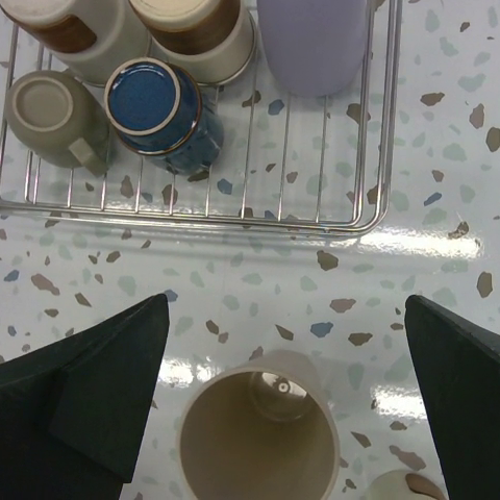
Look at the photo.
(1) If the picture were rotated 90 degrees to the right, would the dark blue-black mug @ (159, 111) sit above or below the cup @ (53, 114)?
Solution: below
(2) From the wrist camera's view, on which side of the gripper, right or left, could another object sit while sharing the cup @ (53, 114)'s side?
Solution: left
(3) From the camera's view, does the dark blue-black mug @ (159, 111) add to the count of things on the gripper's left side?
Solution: yes
